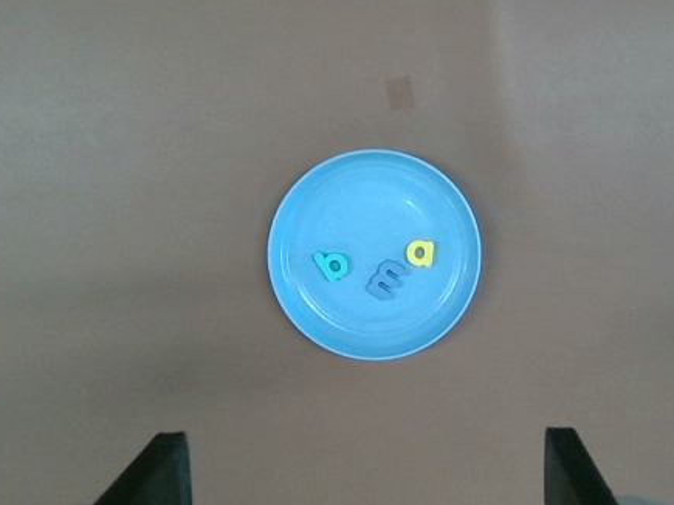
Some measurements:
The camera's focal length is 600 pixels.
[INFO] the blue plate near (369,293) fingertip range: 0.417 meters
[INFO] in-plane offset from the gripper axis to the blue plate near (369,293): left: 0.027 meters; down: 0.051 meters
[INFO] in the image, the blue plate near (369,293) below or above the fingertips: above
